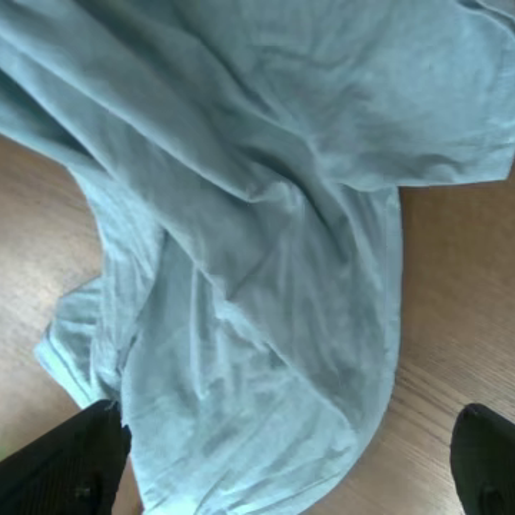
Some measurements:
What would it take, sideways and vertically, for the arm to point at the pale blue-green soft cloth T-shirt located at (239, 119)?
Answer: Adjust 1.3 inches to the left and 1.1 inches up.
